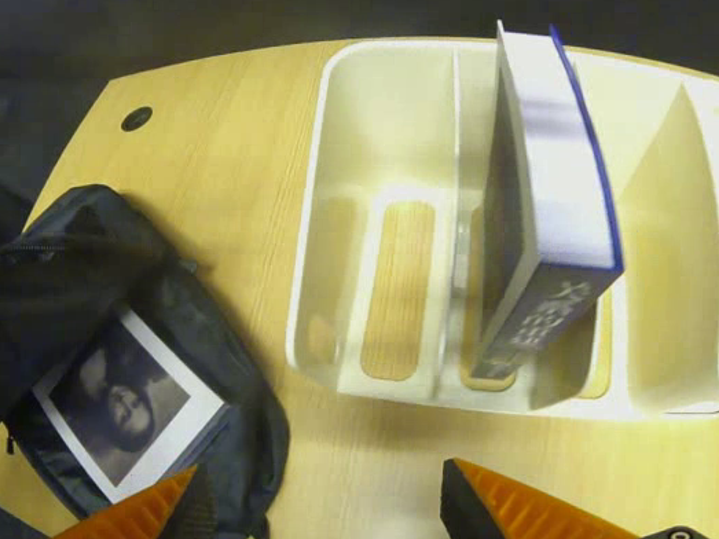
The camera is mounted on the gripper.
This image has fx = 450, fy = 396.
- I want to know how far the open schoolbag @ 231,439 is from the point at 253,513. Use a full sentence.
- distance from the open schoolbag @ 231,439 to the point at 253,513 is roughly 0.073 meters
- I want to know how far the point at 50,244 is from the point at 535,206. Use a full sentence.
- distance from the point at 50,244 to the point at 535,206 is roughly 0.279 meters
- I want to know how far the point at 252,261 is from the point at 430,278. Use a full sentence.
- distance from the point at 252,261 to the point at 430,278 is roughly 0.170 meters
